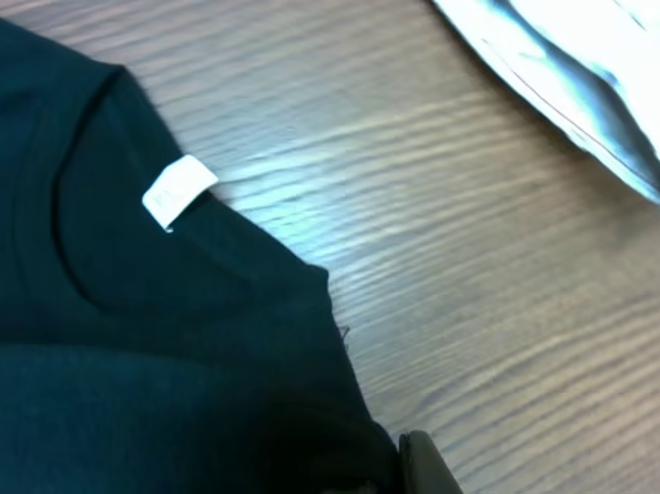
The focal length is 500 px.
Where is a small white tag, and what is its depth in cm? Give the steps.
Pixel: (184, 178)
Edge pixels: (153, 216), (202, 163)
Apparent size = √((202 − 153)² + (216 − 163)²) = 72 px
Actual size ≈ 3.9 cm
Depth = focal length × actual size ÷ apparent size = 500 × 3.9 ÷ 72 = 27.1 cm
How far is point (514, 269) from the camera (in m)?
0.308
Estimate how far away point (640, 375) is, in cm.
31.4
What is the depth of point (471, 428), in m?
0.292
